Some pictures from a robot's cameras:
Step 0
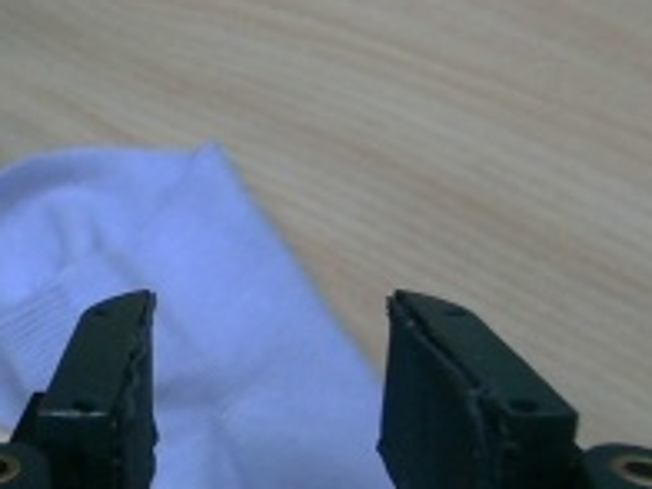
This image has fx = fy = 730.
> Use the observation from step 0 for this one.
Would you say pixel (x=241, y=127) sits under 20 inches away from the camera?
Yes.
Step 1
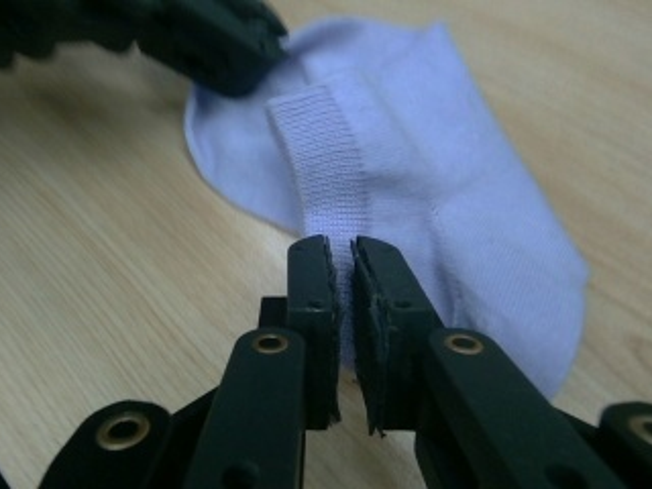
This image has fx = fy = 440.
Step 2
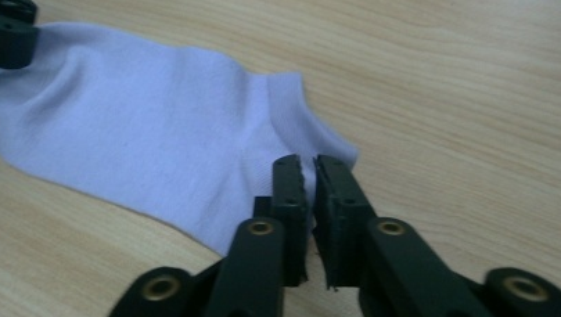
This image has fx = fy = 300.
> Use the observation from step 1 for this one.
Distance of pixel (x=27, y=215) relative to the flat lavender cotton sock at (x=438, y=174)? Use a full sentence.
A string stretched from the flat lavender cotton sock at (x=438, y=174) to pixel (x=27, y=215) would measure 4.9 inches.
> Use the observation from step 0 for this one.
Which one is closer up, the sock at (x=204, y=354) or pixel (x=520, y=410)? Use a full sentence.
Of the two, the sock at (x=204, y=354) and pixel (x=520, y=410), the one nearest the camera is pixel (x=520, y=410).
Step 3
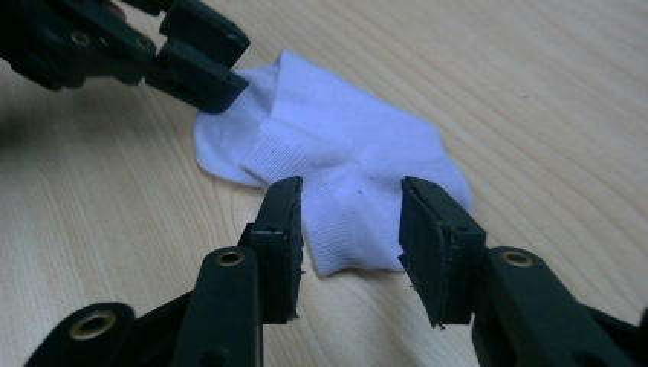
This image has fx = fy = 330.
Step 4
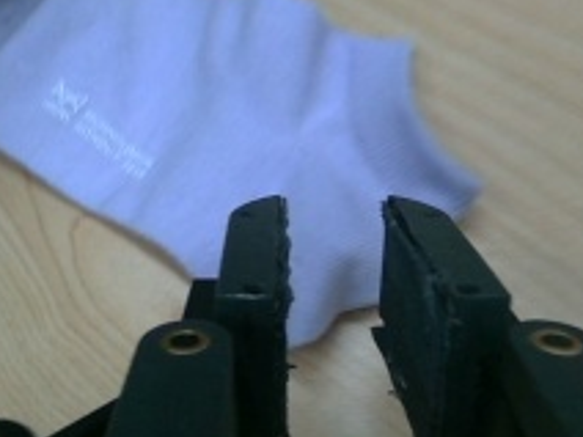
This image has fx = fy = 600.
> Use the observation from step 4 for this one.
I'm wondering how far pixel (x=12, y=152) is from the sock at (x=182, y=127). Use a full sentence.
The Euclidean distance from the sock at (x=182, y=127) to pixel (x=12, y=152) measures 2.0 inches.
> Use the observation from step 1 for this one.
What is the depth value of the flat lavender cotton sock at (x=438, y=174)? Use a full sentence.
Along the camera's viewing axis, the flat lavender cotton sock at (x=438, y=174) is 4.1 inches out.
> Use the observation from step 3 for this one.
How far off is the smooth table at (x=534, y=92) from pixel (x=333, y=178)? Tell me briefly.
Straight-line distance, pixel (x=333, y=178) to the smooth table at (x=534, y=92): 5.0 inches.
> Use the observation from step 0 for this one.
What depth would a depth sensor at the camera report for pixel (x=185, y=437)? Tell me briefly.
Pixel (x=185, y=437) sits 5.9 inches from the camera.
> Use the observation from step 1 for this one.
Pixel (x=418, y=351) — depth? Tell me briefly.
Pixel (x=418, y=351) is at a depth of 2.9 inches.
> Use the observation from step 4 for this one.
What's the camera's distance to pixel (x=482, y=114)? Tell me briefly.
Looking through the camera, pixel (x=482, y=114) is about 6.4 inches away.
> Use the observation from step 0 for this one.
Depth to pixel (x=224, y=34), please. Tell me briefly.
From the lens, pixel (x=224, y=34) is about 9.1 inches away.
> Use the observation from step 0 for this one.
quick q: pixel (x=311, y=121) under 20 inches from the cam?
Yes.
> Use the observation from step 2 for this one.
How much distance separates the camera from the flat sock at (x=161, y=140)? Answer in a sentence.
The distance from the camera to the flat sock at (x=161, y=140) comes out to 5.4 inches.
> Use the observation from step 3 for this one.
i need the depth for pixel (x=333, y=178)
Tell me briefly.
The distance between the lens and pixel (x=333, y=178) is 5.5 inches.
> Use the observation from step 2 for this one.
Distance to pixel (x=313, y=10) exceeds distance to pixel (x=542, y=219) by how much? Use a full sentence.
With pixel (x=542, y=219) set to zero depth, pixel (x=313, y=10) sits at 1.9 inches.
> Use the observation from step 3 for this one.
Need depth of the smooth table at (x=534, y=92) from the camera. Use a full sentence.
The range from the camera to the smooth table at (x=534, y=92) is 7.1 inches.
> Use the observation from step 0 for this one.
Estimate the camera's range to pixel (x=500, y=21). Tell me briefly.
From the lens, pixel (x=500, y=21) is about 9.5 inches away.
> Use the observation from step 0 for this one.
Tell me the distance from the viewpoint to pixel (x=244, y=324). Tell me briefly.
The camera is separated from pixel (x=244, y=324) by 6.3 inches.
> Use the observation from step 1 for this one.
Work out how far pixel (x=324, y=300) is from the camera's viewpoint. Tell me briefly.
Pixel (x=324, y=300) lies at roughly 3.0 inches from the camera.
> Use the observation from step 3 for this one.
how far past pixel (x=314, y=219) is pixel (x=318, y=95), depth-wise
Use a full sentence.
The camera's distance to pixel (x=318, y=95) is greater than its distance to pixel (x=314, y=219) by 1.4 inches.
